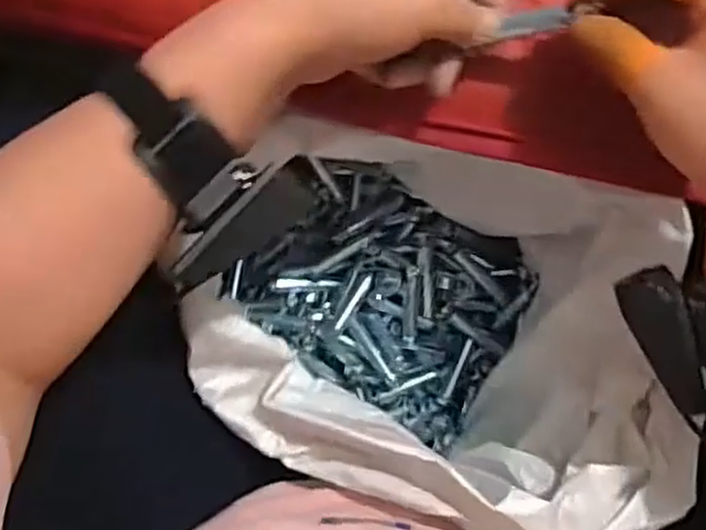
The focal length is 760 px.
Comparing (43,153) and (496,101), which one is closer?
(43,153)

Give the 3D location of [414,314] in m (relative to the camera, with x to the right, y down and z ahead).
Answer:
(0.044, 0.035, 0.567)

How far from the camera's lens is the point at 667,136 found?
0.334 metres

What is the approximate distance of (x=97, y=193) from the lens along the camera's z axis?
1.018 ft

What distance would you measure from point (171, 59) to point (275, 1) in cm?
5.3

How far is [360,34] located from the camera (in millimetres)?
335

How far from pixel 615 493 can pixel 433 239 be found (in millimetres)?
208

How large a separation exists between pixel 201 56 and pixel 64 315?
4.89 inches

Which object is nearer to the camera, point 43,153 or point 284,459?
point 43,153

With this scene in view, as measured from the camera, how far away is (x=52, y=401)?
0.389m

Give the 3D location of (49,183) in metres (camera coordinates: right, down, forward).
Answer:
(-0.126, -0.034, 0.308)

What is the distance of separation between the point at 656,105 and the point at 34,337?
0.279 m

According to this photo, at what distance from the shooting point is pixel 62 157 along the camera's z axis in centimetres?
30.9

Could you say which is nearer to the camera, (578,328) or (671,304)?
(671,304)

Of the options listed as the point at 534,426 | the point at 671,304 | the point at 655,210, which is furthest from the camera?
the point at 534,426

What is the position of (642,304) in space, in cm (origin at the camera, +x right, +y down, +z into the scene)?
(13.9, 1.8, 37.8)

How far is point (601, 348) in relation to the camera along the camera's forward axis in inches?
18.38

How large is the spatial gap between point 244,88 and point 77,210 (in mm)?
88

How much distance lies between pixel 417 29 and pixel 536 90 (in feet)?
0.314

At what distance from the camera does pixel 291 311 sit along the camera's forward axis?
59.5cm

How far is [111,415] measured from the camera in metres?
0.415

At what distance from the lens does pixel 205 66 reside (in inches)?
12.66

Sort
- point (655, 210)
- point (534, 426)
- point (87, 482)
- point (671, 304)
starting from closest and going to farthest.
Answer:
point (671, 304)
point (87, 482)
point (655, 210)
point (534, 426)
